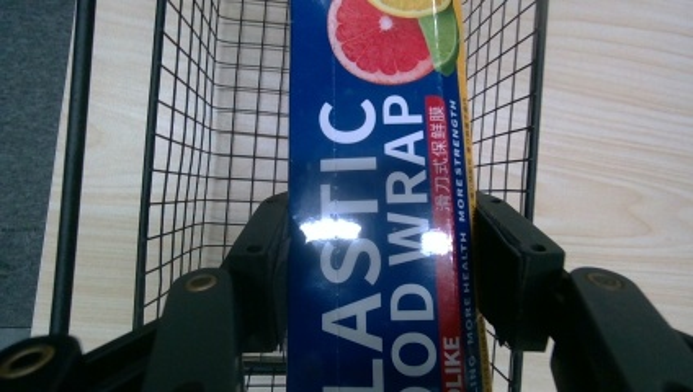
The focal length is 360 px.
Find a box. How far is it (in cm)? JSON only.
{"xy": [386, 327], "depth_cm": 6.9}
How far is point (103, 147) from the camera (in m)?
0.20
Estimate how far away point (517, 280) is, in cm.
6.8
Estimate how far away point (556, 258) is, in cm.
6.7
